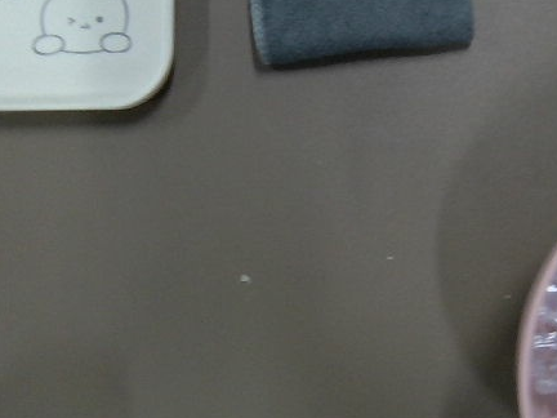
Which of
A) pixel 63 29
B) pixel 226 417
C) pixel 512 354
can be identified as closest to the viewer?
pixel 512 354

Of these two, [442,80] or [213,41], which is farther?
[213,41]

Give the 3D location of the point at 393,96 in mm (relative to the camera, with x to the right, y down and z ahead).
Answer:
(66, -65, 342)

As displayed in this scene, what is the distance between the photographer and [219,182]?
35.5cm

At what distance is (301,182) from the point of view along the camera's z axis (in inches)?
13.68

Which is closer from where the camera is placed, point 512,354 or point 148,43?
point 512,354

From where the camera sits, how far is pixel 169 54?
358 mm

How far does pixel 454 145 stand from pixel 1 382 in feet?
0.994

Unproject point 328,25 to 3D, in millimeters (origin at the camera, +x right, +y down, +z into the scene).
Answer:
(28, -102, 336)

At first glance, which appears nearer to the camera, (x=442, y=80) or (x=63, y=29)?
(x=442, y=80)

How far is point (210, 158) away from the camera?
35.7 cm

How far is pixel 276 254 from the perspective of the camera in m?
0.347

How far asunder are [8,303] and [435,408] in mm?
260

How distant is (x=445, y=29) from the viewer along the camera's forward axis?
1.077ft

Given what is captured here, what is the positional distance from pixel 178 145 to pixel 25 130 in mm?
95

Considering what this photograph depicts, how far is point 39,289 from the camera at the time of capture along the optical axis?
36.8 cm

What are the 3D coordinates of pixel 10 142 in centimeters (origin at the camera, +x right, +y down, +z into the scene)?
(-16.1, -4.0, 37.6)

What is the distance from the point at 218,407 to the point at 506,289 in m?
0.179

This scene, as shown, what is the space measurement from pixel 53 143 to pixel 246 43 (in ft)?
0.429

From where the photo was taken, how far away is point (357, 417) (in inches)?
13.15

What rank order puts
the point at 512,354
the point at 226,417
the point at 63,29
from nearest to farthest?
1. the point at 512,354
2. the point at 226,417
3. the point at 63,29

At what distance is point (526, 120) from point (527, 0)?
0.223 ft

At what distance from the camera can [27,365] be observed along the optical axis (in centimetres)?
36.6
